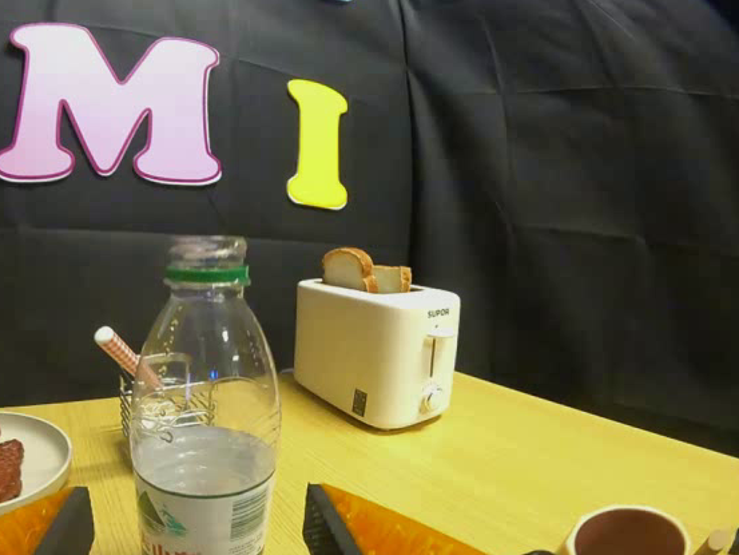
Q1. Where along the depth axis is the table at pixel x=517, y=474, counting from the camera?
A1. Roughly 37.3 centimetres from the viewpoint.

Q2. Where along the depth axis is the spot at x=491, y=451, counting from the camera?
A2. Roughly 42.8 centimetres from the viewpoint.

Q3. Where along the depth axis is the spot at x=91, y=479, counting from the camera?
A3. Roughly 25.9 centimetres from the viewpoint.

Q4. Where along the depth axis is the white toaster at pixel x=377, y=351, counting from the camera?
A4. Roughly 46.0 centimetres from the viewpoint.

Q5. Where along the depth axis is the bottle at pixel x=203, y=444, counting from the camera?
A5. Roughly 12.8 centimetres from the viewpoint.

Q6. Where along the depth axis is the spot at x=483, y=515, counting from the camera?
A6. Roughly 29.8 centimetres from the viewpoint.

